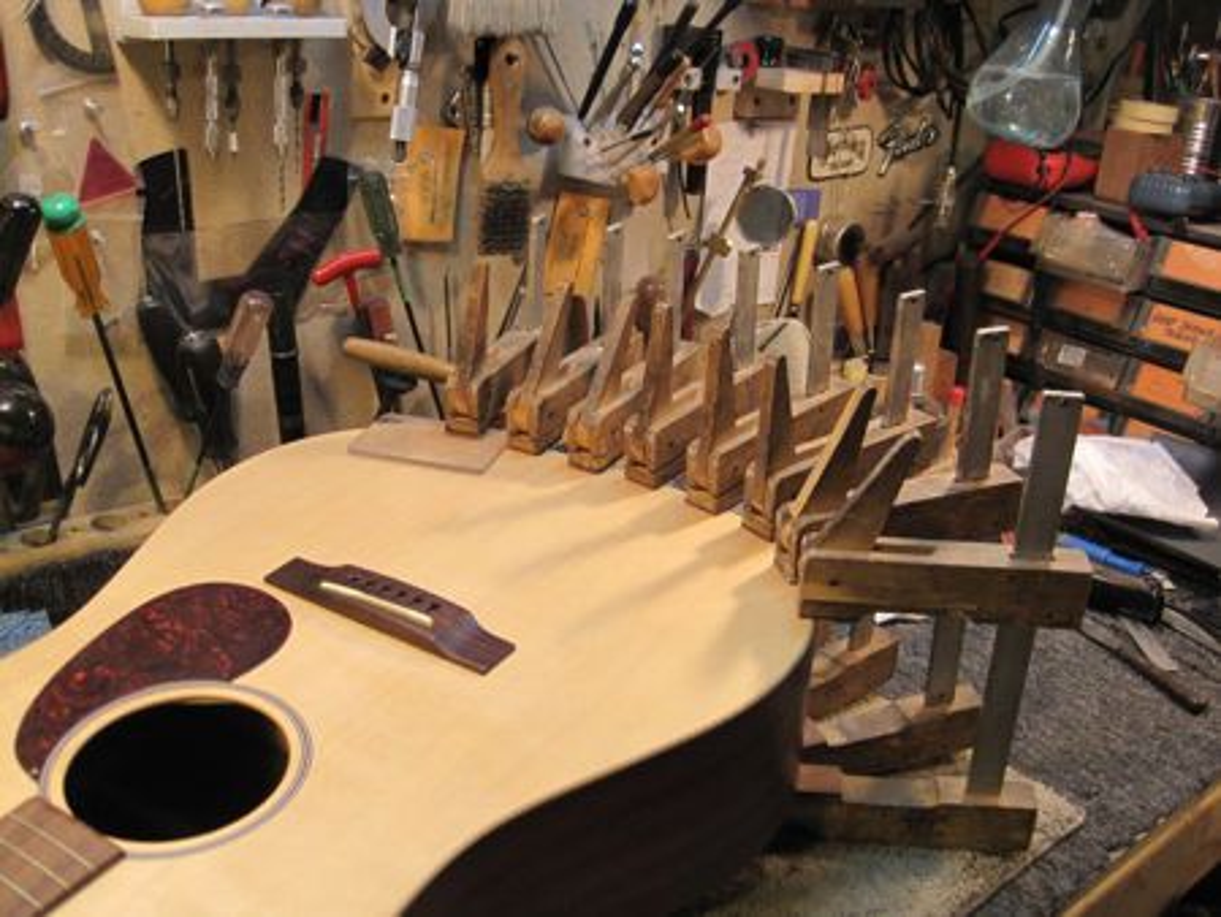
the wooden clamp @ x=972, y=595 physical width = 13 cm
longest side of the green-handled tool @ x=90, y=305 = 23 cm
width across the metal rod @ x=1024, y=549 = 2 cm
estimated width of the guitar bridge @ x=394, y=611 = 3 cm
